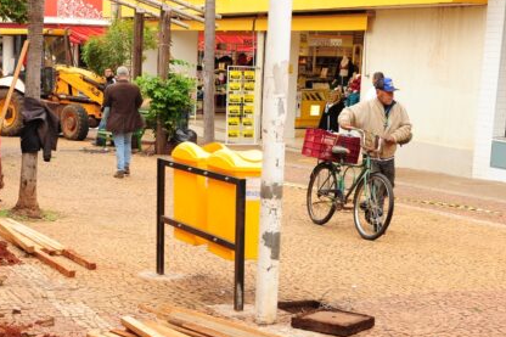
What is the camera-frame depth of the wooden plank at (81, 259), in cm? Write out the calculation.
Opposite edges: (62, 250), (96, 268)
Real size parallel to the image plane ≈ 36.9 cm
Apparent size = √((96 - 62)² + (268 - 250)²) = 38 px
Focal length ≈ 1030 px
Distance = focal length × real size / apparent size = 1030 × 36.9 / 38 = 1000.2 cm
